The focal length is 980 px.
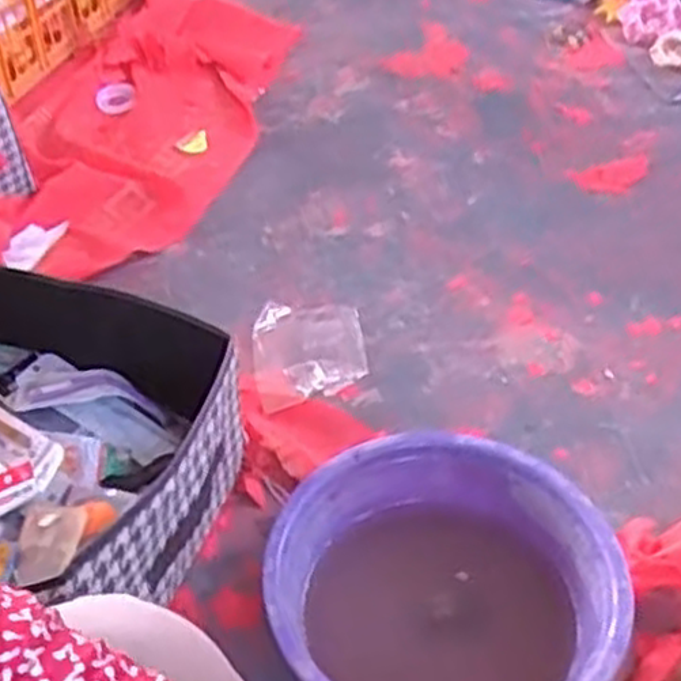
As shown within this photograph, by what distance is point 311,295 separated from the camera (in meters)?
1.203

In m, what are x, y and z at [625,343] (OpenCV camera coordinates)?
(0.326, 0.004, 1.162)

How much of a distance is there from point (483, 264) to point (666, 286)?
22.0 centimetres

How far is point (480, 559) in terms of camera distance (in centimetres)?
89.0

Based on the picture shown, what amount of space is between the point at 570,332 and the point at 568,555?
370mm

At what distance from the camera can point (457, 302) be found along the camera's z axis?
121.1 cm

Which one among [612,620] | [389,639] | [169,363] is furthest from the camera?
[169,363]

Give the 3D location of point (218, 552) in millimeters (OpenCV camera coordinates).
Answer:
(-124, 215, 981)

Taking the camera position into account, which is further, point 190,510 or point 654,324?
point 654,324

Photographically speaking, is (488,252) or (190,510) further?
(488,252)

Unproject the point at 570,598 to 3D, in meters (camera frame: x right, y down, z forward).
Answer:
(0.197, 0.223, 0.856)

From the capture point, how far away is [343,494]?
91.5 cm

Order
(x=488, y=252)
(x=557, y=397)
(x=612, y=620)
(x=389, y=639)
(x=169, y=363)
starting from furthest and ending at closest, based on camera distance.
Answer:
(x=488, y=252) → (x=557, y=397) → (x=169, y=363) → (x=389, y=639) → (x=612, y=620)

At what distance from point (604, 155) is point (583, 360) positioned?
0.401 m

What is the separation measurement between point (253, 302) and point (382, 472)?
37.3 centimetres

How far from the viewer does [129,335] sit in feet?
3.206

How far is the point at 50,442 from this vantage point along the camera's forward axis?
95.1cm

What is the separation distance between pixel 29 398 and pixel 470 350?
50.2cm

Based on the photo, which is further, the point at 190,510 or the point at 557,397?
the point at 557,397

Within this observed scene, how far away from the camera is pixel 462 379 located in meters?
1.129

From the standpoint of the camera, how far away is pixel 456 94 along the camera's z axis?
1.565 meters

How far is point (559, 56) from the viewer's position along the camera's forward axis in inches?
63.70

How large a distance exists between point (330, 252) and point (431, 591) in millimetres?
546
